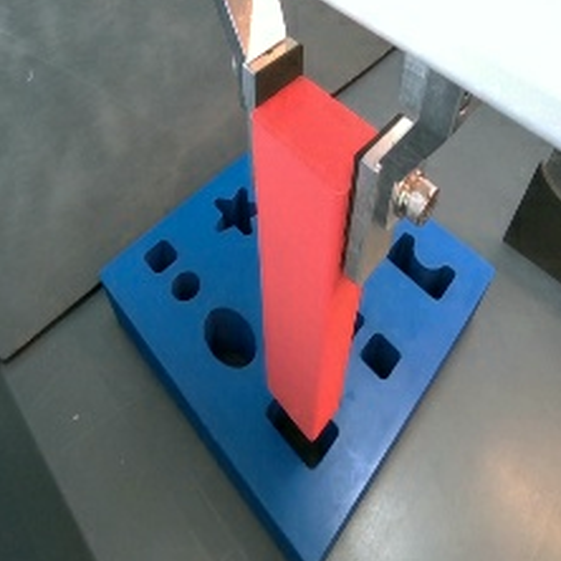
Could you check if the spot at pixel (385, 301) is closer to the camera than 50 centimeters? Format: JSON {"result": true}
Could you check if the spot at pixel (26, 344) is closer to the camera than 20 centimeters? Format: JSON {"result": false}
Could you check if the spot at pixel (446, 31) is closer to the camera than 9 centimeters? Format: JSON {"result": true}
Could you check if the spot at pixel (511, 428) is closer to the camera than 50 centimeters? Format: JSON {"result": true}
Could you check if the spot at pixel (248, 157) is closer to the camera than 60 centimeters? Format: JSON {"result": true}
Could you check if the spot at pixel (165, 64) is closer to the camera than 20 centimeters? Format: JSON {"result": false}
